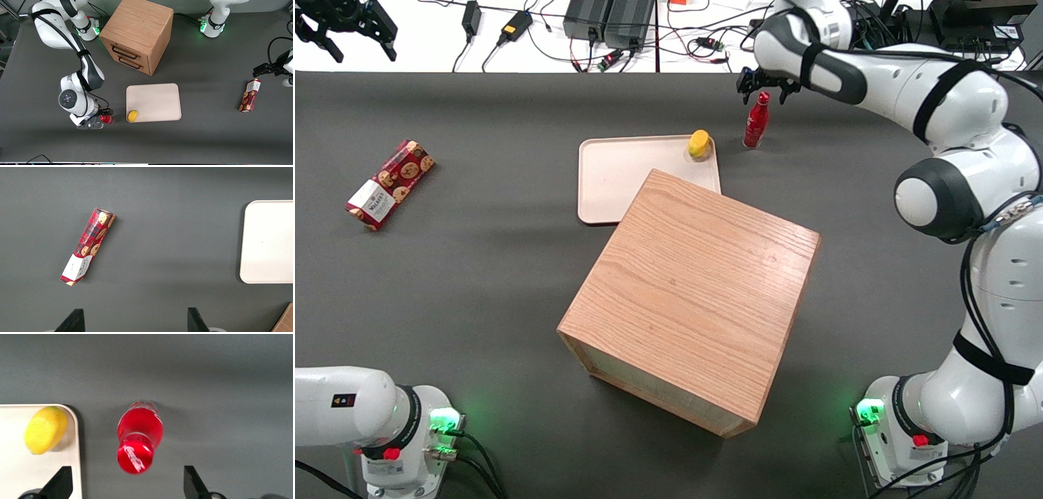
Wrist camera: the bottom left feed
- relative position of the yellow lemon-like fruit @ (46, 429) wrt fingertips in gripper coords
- left: 12.0 cm, up: 0.3 cm, forward: 11.2 cm
